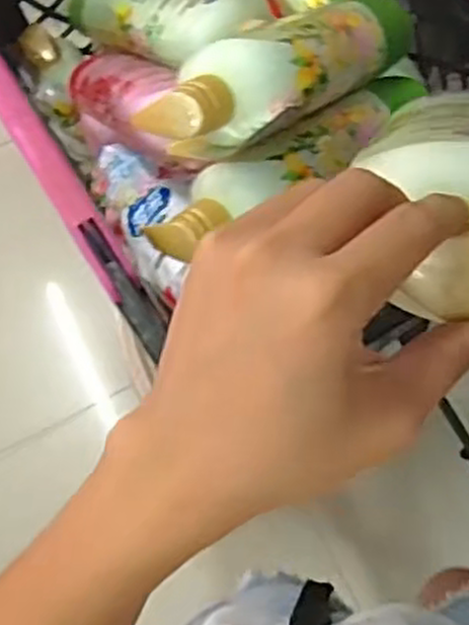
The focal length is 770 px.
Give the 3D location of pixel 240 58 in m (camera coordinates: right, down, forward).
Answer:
(0.004, -0.165, 0.481)

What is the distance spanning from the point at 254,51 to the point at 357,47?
0.294ft

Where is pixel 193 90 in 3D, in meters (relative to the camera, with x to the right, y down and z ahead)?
(-0.025, -0.136, 0.458)

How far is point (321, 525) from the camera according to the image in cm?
131.4

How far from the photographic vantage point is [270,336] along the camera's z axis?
0.199 m

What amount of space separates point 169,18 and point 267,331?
20.35 inches

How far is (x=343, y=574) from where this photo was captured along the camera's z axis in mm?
1313

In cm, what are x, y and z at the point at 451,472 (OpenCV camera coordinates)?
(37.4, 27.0, 135.3)

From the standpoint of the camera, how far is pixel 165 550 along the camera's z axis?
0.236 metres

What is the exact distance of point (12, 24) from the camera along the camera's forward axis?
0.772m

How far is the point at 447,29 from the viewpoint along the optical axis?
0.636 m

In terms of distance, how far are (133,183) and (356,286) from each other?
1.569ft

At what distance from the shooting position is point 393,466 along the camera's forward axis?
1.341 meters

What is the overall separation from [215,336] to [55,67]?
65.8 cm

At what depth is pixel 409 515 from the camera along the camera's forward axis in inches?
52.97

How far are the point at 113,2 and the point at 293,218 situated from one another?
55.8 centimetres

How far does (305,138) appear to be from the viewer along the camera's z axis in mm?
521
